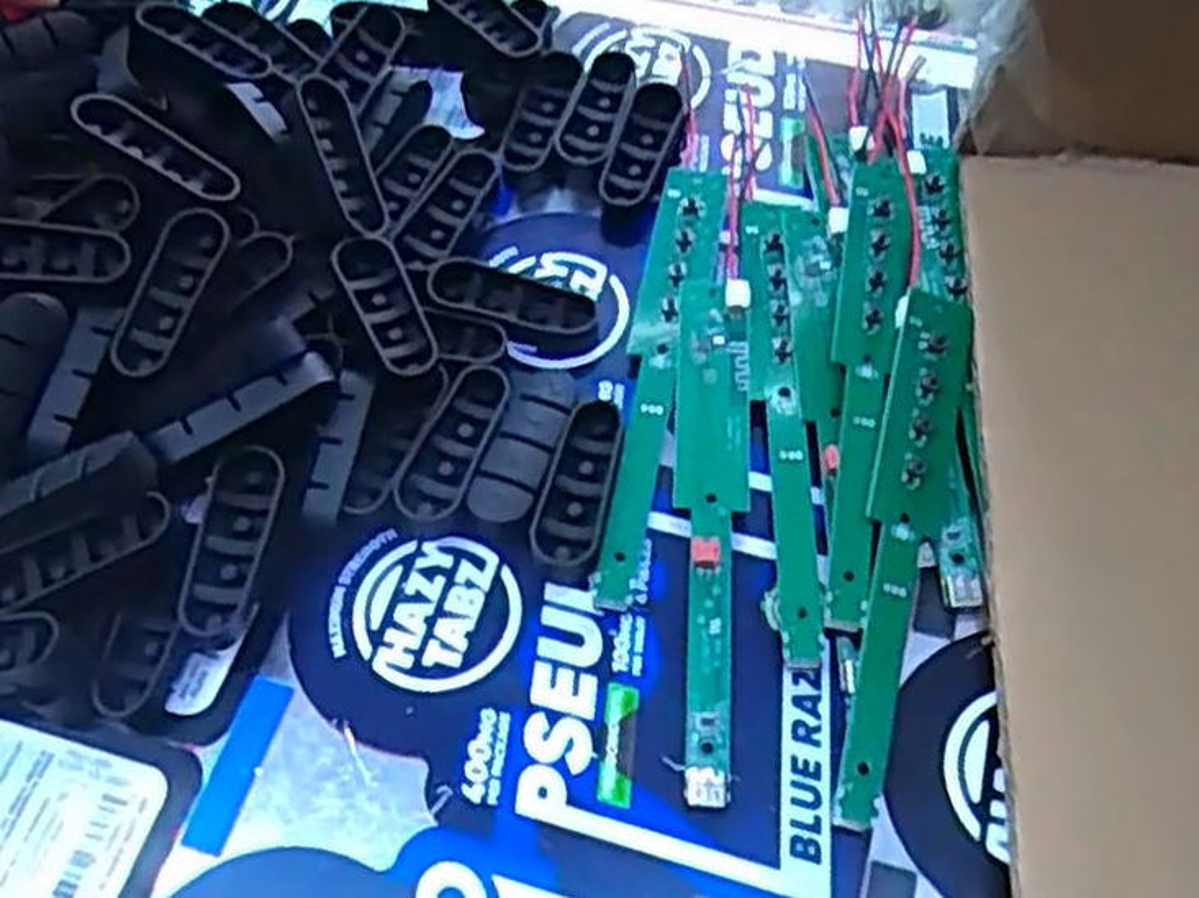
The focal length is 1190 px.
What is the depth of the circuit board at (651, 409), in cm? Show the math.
Edges: (702, 170), (600, 606)
True span: about 12.0 cm
Span in the image = sqrt((702 - 600)^2 + (606 - 170)^2) = 448 px
Depth = focal length * true span / span in the image = 1190 * 12.0 / 448 = 31.9 cm
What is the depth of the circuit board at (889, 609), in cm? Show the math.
Edges: (943, 298), (852, 830)
True span: about 13.1 cm
Span in the image = sqrt((943 - 852)^2 + (830 - 298)^2) = 540 px
Depth = focal length * true span / span in the image = 1190 * 13.1 / 540 = 28.9 cm
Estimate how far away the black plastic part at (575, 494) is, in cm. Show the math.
Edges: (598, 399), (557, 568)
True span: about 4.4 cm
Span in the image = sqrt((598 - 557)^2 + (568 - 399)^2) = 174 px
Depth = focal length * true span / span in the image = 1190 * 4.4 / 174 = 30.1 cm
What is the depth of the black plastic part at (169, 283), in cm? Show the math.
Edges: (210, 209), (126, 377)
True span: about 4.7 cm
Span in the image = sqrt((210 - 126)^2 + (377 - 209)^2) = 188 px
Depth = focal length * true span / span in the image = 1190 * 4.7 / 188 = 29.8 cm
